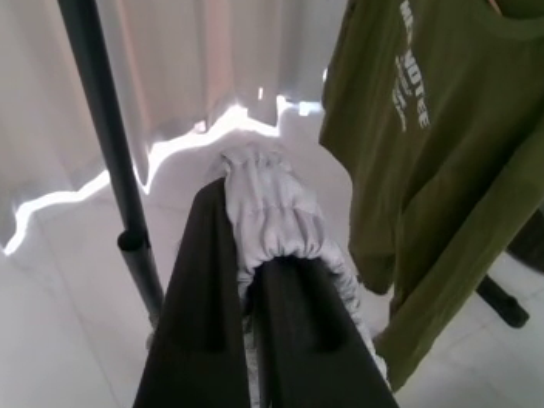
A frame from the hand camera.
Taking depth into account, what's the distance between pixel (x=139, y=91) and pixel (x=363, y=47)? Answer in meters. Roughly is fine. Roughly 0.87 meters.
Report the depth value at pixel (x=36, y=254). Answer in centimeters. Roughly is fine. Roughly 127 centimeters.
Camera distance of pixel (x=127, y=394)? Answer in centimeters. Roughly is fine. Roughly 107 centimeters.
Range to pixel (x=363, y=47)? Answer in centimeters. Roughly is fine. Roughly 58 centimeters.
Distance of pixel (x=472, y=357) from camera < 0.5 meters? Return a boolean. False
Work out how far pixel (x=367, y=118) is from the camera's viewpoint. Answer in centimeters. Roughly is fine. Roughly 63 centimeters.
